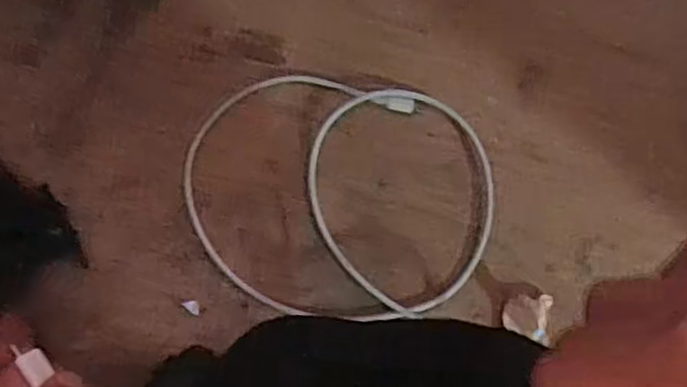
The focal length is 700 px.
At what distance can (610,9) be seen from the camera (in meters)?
0.51

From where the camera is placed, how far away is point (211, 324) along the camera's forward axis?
0.45 m

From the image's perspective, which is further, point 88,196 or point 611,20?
point 611,20

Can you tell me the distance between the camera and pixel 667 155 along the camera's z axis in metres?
0.48

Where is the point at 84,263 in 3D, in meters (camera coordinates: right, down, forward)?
(-0.168, 0.045, 0.450)

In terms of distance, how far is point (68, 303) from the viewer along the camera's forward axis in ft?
1.46

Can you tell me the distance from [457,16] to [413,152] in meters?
0.10

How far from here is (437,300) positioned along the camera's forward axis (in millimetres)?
459

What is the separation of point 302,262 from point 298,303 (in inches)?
1.07

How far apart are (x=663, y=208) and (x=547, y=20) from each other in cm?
15.4

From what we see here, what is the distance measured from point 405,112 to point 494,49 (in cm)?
7.8

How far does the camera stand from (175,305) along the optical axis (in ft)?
1.49

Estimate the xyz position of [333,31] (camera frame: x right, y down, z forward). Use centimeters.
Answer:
(-0.7, -11.2, 48.4)

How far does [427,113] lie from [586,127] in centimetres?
11.5

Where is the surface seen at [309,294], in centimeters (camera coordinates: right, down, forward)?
(-2.2, 6.6, 45.2)

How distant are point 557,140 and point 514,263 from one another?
0.09 meters

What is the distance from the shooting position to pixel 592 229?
1.573ft

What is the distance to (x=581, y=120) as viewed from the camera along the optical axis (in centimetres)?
49.0

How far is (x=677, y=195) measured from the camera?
480mm
